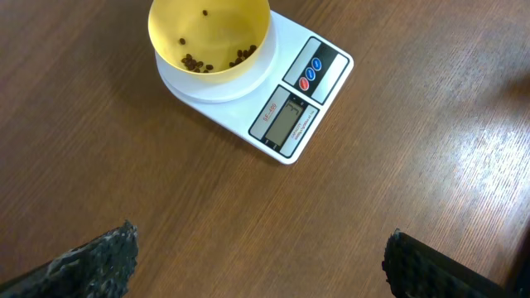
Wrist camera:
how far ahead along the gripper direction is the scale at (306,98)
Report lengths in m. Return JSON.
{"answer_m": 0.23}
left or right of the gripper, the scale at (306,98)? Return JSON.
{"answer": "right"}
